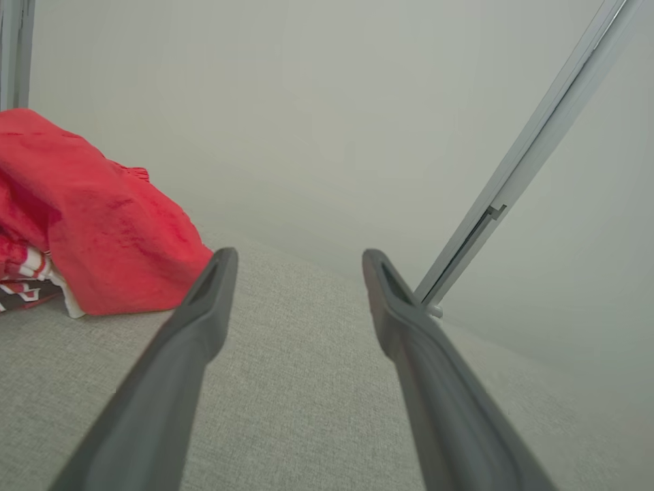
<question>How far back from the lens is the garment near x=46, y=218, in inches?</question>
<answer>It's 8.1 inches away.</answer>
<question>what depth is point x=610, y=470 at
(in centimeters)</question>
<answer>The camera is 33.9 centimeters from point x=610, y=470.</answer>
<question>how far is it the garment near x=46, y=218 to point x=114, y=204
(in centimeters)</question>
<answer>roughly 4.2 centimeters</answer>
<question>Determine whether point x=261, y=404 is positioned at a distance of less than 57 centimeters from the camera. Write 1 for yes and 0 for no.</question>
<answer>1</answer>
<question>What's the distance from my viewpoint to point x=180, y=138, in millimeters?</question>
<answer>I'd say 685 millimeters.</answer>
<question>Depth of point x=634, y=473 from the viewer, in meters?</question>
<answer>It's about 0.352 meters away.</answer>
